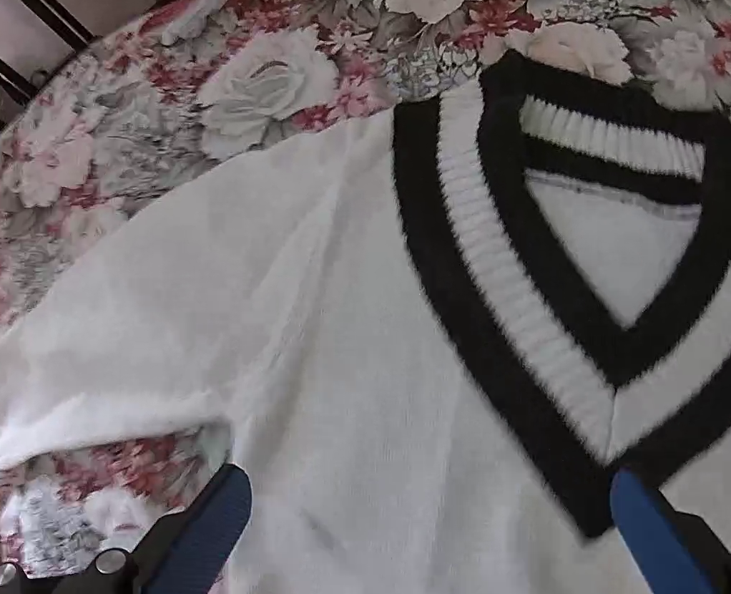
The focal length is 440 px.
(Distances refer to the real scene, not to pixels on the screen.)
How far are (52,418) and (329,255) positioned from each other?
0.243 m

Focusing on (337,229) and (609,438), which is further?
(337,229)

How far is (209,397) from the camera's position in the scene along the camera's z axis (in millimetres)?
223

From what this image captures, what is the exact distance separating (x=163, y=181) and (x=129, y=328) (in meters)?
0.104

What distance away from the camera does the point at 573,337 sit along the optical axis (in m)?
0.181

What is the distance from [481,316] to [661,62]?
0.605 ft

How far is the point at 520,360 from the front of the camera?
0.611 ft

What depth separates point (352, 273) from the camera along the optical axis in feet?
0.719

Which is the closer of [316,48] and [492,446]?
[492,446]

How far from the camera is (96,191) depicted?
292mm

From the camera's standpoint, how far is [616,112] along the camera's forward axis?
0.192 meters

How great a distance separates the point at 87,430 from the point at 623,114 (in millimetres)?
374

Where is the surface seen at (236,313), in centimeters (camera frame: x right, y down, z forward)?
(-7.0, 0.8, 23.2)

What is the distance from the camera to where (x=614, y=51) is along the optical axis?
0.192m

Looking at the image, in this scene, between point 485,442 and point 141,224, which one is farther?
point 141,224

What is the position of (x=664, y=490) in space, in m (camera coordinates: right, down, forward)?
(0.132, 0.084, 0.148)

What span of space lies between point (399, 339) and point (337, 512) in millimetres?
87

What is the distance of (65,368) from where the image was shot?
264mm

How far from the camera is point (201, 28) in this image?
0.289 meters

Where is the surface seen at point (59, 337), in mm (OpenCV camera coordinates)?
(-231, 22, 271)

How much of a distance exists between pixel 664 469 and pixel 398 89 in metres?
0.244
